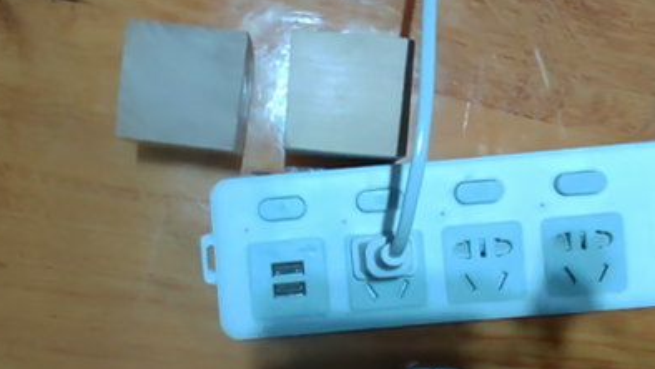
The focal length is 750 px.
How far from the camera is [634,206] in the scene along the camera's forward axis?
0.320 meters

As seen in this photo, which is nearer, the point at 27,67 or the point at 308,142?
the point at 308,142

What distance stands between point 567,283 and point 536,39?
115 mm

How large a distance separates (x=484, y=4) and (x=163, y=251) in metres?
0.189

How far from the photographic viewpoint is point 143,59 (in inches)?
11.73

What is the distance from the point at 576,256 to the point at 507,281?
1.20 inches

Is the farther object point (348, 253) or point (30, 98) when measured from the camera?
point (30, 98)

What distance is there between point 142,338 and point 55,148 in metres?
0.097

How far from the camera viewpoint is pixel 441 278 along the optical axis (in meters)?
0.318

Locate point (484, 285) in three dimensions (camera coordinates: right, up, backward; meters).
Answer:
(0.066, -0.043, -0.318)

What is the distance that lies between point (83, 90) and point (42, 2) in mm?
45

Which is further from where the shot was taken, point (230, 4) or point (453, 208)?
point (230, 4)

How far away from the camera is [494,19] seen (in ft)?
1.167

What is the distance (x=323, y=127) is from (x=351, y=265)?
0.196 feet

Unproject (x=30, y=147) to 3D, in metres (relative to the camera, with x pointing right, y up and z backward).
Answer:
(-0.138, 0.017, -0.348)

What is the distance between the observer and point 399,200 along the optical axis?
0.316m

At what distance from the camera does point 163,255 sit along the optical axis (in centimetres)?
34.8

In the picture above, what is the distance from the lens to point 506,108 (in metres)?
0.354

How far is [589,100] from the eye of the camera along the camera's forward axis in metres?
0.356

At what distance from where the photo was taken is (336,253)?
12.49 inches

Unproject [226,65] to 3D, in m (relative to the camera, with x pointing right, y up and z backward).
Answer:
(-0.040, 0.047, -0.300)
